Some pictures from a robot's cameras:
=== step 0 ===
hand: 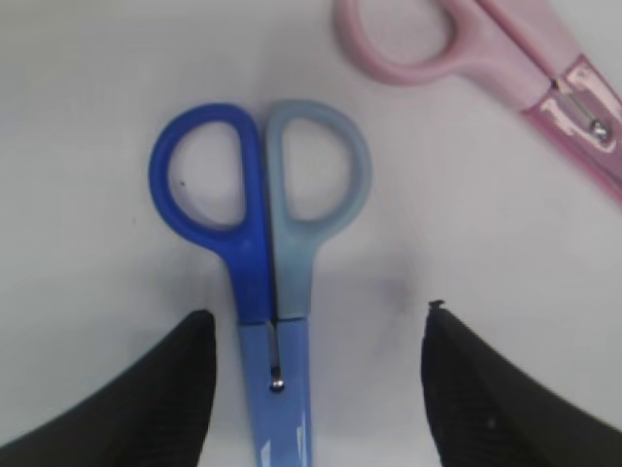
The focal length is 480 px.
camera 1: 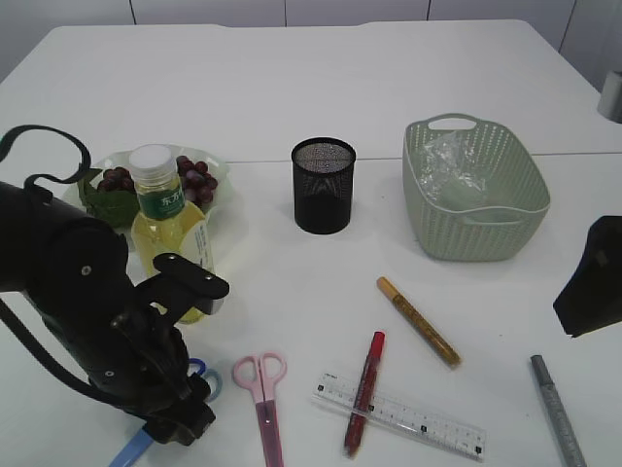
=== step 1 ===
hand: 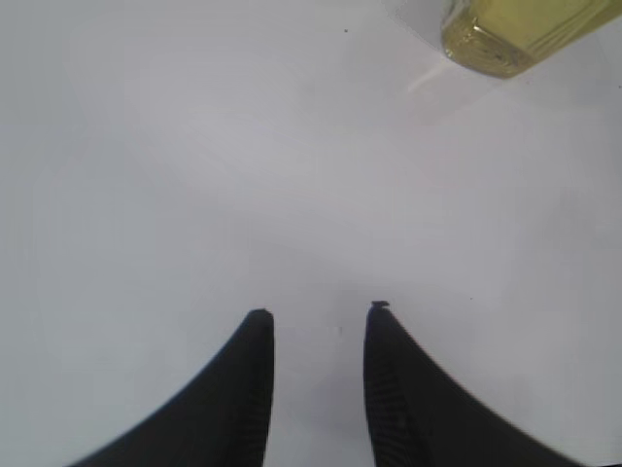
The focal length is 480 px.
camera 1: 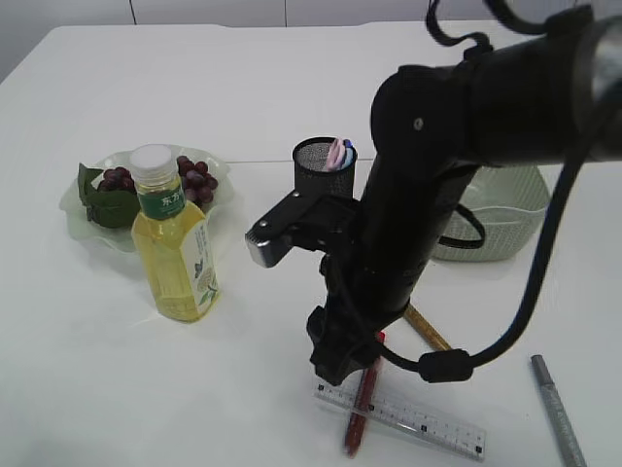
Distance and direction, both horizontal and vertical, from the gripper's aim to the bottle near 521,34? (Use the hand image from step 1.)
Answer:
10.8 cm to the right, then 7.2 cm up
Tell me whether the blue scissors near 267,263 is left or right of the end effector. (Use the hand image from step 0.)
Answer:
Left
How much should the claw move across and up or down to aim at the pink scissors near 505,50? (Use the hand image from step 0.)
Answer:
4.2 cm to the right, then 6.9 cm up
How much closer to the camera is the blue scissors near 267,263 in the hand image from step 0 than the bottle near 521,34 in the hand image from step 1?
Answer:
13.7 cm
